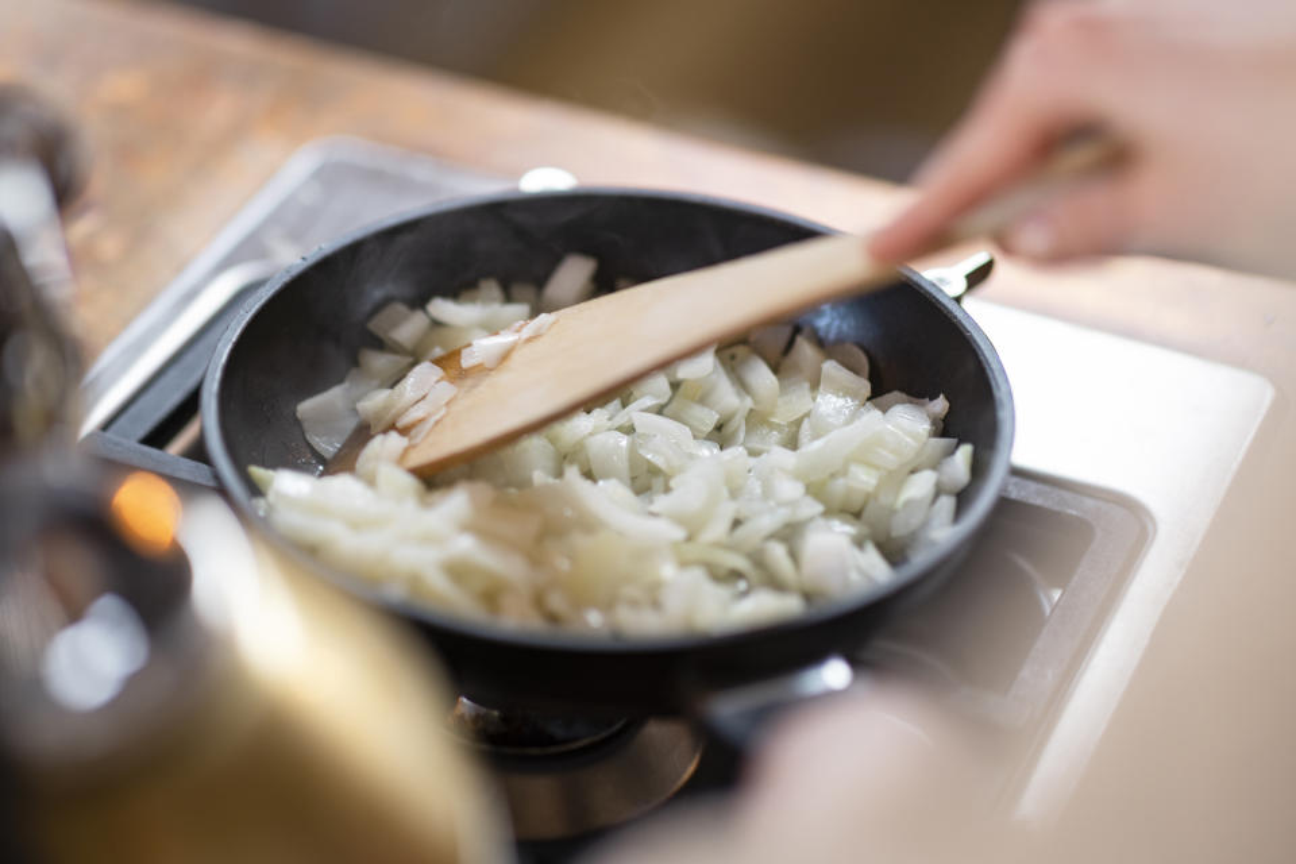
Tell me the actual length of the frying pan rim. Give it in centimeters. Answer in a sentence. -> The actual length of the frying pan rim is close to 21.5 cm.
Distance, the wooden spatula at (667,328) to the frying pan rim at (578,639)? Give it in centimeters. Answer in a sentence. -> Between the wooden spatula at (667,328) and the frying pan rim at (578,639), the distance is 12.5 cm.
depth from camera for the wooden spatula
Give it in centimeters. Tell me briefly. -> The depth at the wooden spatula is 54.1 cm.
